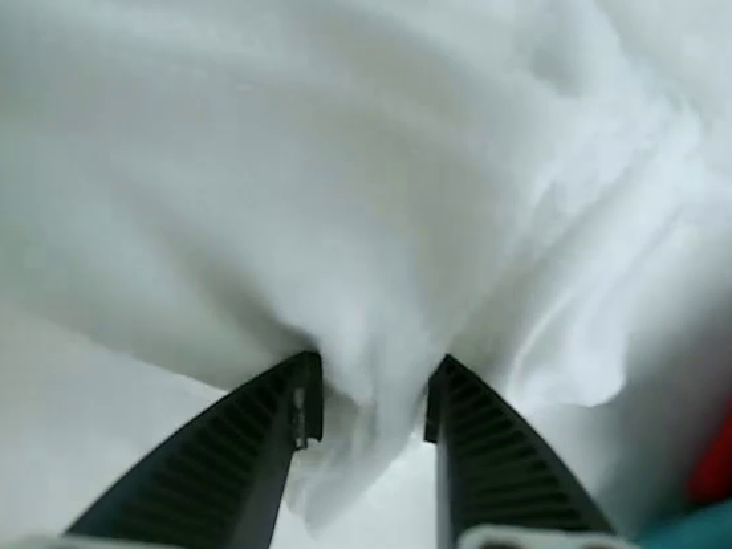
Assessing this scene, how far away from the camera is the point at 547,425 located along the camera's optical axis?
13.6 cm

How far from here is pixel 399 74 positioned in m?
0.120

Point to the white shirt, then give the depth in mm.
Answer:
(316,183), 131 mm

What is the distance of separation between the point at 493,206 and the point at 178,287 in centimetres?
7.3

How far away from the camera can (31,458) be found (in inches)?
5.74

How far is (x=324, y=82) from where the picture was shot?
122mm

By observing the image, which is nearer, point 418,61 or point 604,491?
point 418,61

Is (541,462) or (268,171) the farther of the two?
(268,171)

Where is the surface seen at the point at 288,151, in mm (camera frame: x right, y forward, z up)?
(-17, 129, 26)

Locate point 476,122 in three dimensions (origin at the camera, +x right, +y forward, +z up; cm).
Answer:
(2.2, 12.3, 3.1)

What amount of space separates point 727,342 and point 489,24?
79 mm

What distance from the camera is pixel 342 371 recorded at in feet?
0.478

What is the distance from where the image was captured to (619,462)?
13.8cm

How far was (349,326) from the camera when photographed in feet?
0.465

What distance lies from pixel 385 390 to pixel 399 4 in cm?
8.6

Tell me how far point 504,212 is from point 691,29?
0.047 metres

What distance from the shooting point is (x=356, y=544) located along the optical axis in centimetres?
15.4

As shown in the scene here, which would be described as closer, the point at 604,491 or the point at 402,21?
the point at 402,21
